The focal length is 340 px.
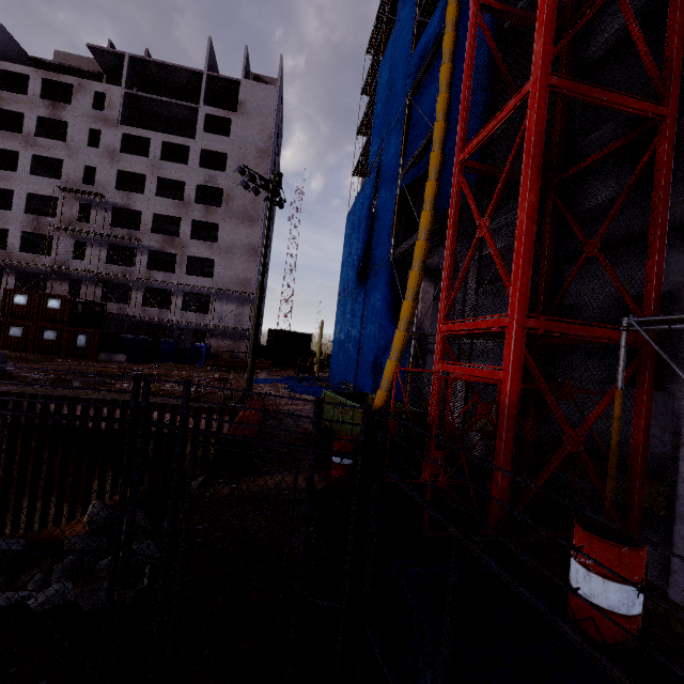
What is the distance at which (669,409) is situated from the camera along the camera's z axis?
9.39 m

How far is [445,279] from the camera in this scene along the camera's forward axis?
8047 mm

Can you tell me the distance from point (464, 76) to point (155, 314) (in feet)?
121

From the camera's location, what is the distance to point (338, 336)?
97.1 ft

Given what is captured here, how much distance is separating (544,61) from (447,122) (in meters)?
6.19

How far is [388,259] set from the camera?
55.6 ft

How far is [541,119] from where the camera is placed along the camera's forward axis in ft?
18.2

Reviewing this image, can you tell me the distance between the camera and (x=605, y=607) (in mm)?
2986

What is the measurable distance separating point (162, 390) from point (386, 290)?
12676mm

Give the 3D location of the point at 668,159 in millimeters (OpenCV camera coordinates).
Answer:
(5713, -3189, 5984)

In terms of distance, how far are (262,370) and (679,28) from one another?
3643 cm

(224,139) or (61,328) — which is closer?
(61,328)

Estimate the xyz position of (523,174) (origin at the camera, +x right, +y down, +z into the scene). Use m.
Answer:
(3.00, -2.77, 5.66)

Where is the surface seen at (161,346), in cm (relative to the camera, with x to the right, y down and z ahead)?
(-1813, 48, 3444)

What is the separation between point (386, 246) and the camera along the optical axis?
17578 mm

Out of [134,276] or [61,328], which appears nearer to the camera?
[61,328]

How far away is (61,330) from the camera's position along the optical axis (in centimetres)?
2834

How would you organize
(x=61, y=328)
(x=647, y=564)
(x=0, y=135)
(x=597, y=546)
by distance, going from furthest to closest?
(x=0, y=135)
(x=61, y=328)
(x=647, y=564)
(x=597, y=546)

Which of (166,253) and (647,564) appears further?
(166,253)

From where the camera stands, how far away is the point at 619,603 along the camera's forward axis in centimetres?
295

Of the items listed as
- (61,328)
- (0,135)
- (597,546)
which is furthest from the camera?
(0,135)

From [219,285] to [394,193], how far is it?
87.3 ft

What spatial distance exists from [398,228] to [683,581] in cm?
2106
